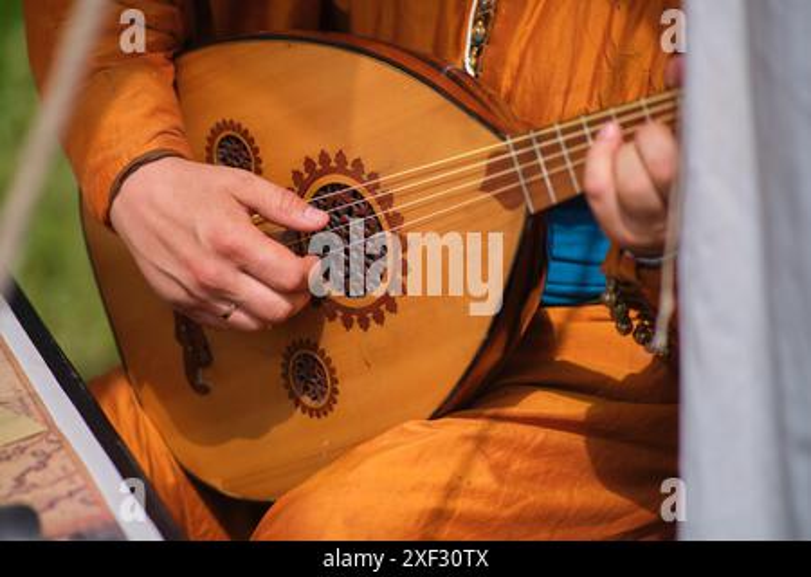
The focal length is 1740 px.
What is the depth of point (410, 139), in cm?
130.0
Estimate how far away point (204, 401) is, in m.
1.456
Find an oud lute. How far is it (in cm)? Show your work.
Position in the image: (397, 186)
Opposite edges: (181, 462), (473, 83)
Size in the image = √((473 − 181)² + (462 − 83)²) = 478 px
Actual size ≈ 37.0 cm
Depth = focal length × actual size ÷ size in the image = 1740 × 37.0 ÷ 478 = 134.7 cm
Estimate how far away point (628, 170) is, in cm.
111.9
